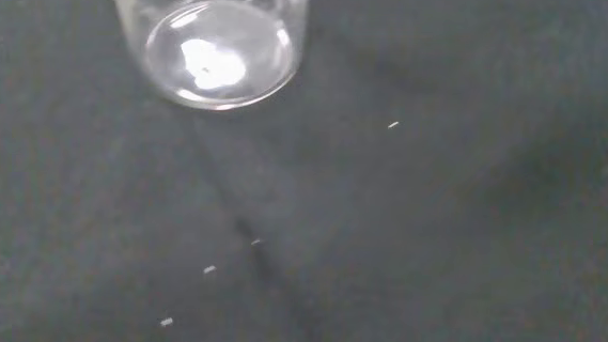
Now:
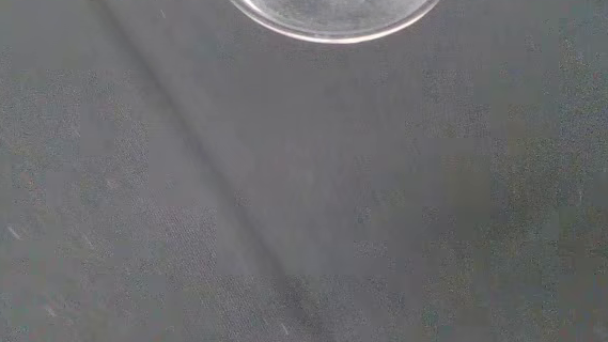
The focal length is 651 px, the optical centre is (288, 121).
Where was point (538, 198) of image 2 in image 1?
[381, 19]
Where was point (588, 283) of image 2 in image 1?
[402, 80]
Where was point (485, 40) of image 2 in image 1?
out of view
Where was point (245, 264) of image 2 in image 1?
[133, 59]
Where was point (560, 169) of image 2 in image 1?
out of view
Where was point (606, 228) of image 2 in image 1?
[430, 42]
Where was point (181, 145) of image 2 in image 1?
out of view
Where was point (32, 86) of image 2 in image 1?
out of view
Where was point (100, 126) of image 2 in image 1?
out of view
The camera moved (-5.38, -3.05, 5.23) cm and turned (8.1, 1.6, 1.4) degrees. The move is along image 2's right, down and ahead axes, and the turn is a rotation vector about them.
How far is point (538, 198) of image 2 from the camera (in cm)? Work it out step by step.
Match in image 1: (381, 19)
Lens distortion: small
Without the rotation = (381, 19) rotated by (-8.1, -1.6, -1.4) degrees = (360, 110)
Shift in x = 360 - 538 = -178 px
Pixels from centre = 360 - 288 = 72 px
Depth = (focal length · move right - pixels from centre · move ahead) / shift = (651 · (-5.38) - 72 · 5.23) / (-178) = (-3502.38 - 376.56) / (-178) = -3878.94 / (-178) = 21.8 cm
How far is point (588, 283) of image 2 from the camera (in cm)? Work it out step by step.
Match in image 1: (402, 80)
Lens distortion: small
Without the rotation = (402, 80) rotated by (-8.1, -1.6, -1.4) degrees = (384, 170)
Shift in x = 384 - 588 = -204 px
Pixels from centre = 384 - 288 = 96 px
Depth = (focal length · move right - pixels from centre · move ahead) / shift = (651 · (-5.38) - 96 · 5.23) / (-204) = (-3502.38 - 502.08) / (-204) = -4004.46 / (-204) = 19.6 cm
